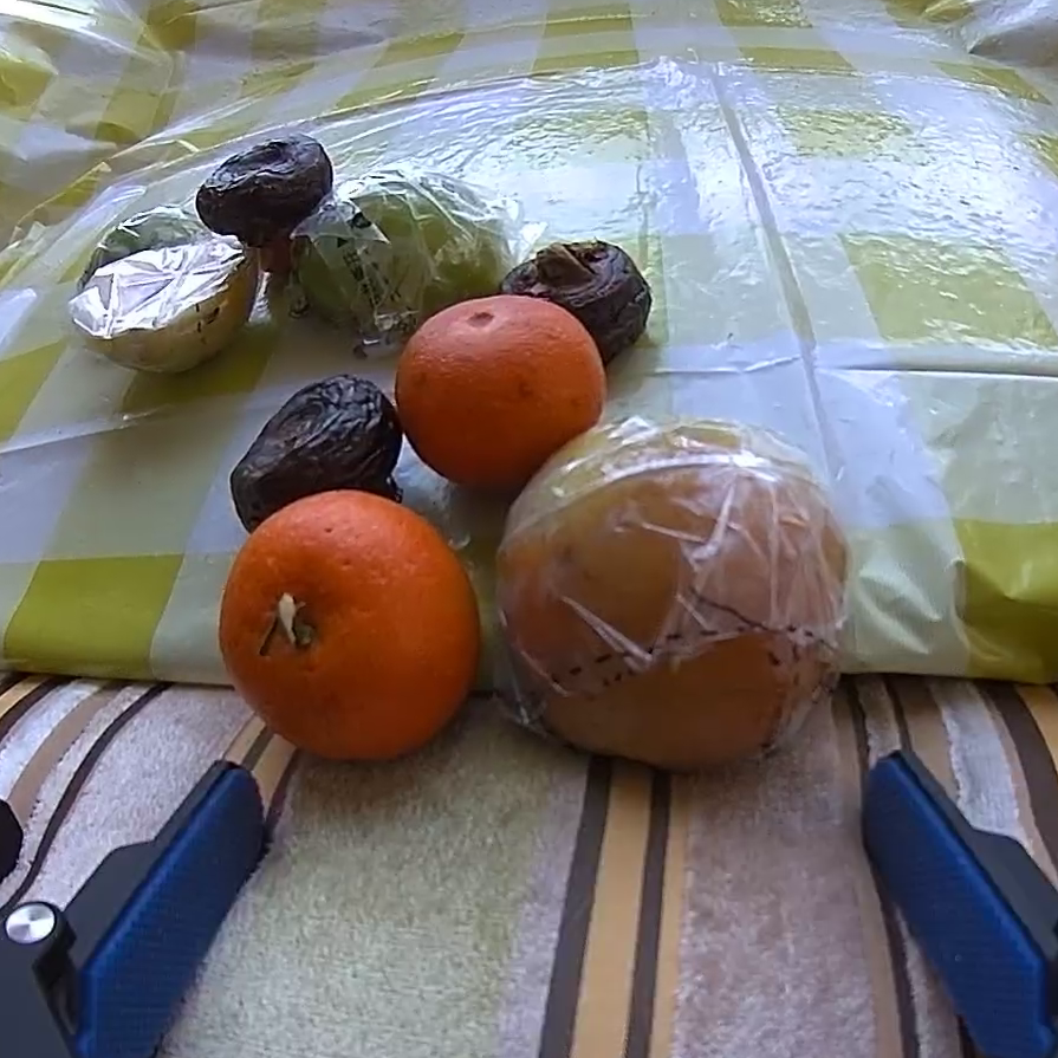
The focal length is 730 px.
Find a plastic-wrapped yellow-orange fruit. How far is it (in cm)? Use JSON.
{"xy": [669, 568], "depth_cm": 10.2}
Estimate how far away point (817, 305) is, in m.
0.174
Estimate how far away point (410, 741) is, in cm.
11.1
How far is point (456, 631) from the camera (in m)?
0.111
